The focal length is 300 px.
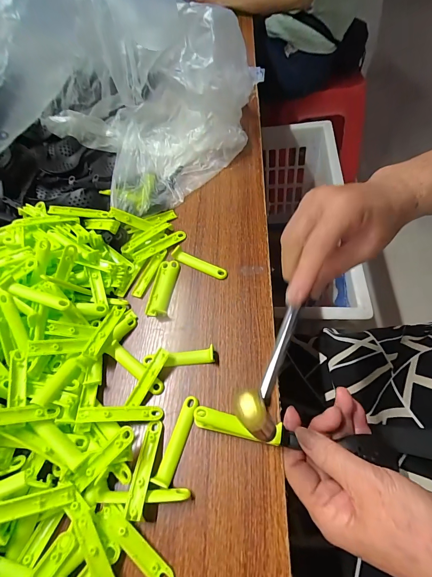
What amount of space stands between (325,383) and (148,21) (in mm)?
1126

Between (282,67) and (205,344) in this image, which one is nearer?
(205,344)

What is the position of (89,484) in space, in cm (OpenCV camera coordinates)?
(-10.5, 16.4, 25.4)

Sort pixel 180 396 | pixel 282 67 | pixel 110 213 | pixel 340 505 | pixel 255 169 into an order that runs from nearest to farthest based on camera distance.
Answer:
1. pixel 340 505
2. pixel 180 396
3. pixel 110 213
4. pixel 255 169
5. pixel 282 67

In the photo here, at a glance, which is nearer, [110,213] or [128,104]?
[110,213]

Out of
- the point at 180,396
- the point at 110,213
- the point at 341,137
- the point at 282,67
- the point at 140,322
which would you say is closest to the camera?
the point at 180,396

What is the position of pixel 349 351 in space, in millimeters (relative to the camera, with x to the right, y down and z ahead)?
(187, 88, 426)

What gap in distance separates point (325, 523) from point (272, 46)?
1096 mm

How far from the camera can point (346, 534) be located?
0.203 m

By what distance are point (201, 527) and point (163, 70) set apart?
570 mm

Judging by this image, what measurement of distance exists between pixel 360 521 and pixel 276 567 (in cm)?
7.3

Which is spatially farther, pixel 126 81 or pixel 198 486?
pixel 126 81

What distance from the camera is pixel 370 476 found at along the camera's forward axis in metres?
0.209

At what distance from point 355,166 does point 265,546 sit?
1.386 meters

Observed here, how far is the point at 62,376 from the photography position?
0.303 metres

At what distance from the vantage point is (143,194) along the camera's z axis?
16.98 inches

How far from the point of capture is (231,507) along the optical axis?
245 mm

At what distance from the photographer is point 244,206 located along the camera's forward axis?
0.427 m

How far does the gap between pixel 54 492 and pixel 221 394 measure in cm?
15.7

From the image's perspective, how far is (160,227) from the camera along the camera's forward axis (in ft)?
1.361

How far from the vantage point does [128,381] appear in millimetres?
316

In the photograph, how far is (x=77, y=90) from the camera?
525mm

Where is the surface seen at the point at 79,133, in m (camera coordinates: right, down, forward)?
(-0.216, -0.245, 0.482)
